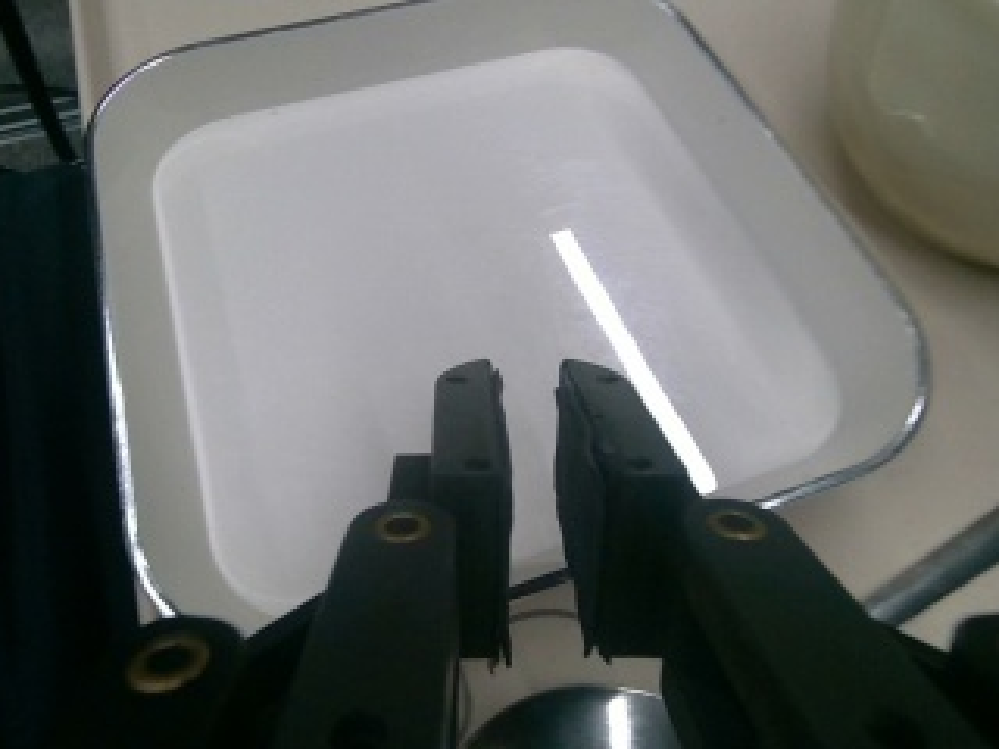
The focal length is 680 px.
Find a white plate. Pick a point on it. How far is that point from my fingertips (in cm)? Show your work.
Where the fingertips would meet: at (520, 414), depth ≈ 11.2 cm
White plate: at (429, 179), depth ≈ 17.3 cm
Forward = object depth - fingertip depth = 17.3 - 11.2 = 6.1 cm
Right of the fingertips ≈ -1.8 cm
Down from the fingertips ≈ -5.6 cm
Distance = sqrt(forward^2 + right^2 + down^2) = sqrt(6.1^2 + (-1.8)^2 + (-5.6)^2) = 8.5 cm
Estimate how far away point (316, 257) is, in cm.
16.1
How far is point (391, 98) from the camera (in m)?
0.187
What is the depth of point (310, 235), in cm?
16.4
